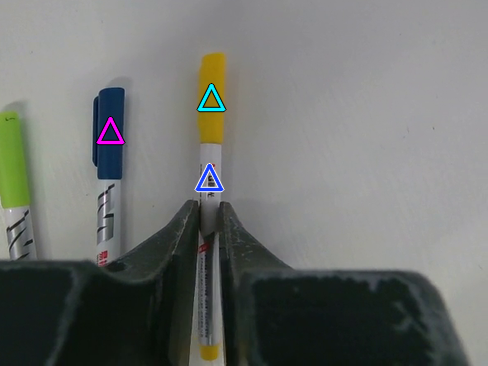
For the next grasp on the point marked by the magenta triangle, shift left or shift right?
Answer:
Left.
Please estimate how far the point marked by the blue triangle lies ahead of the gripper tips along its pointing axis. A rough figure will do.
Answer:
1cm.
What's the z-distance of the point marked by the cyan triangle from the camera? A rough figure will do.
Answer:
15cm.
